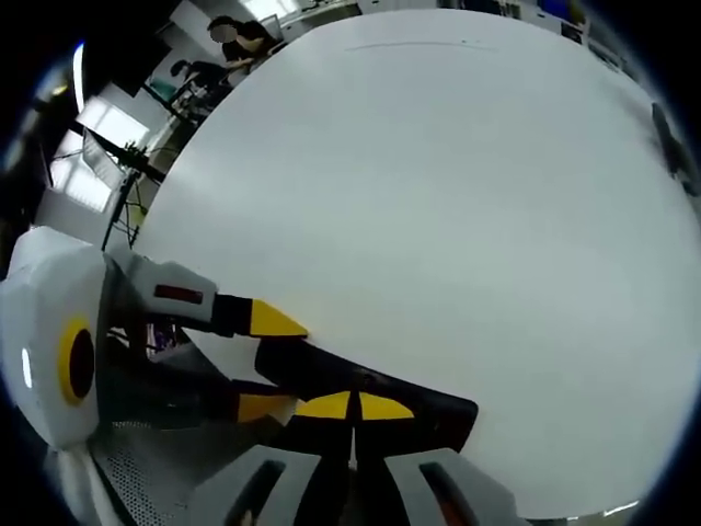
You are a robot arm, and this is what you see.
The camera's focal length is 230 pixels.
| depth at the table at pixel <438, 197> (m) | 0.15 |
| measured depth of pixel <391, 477> (m) | 0.04 |
| the remote at pixel <433, 414> camera range (m) | 0.11 |
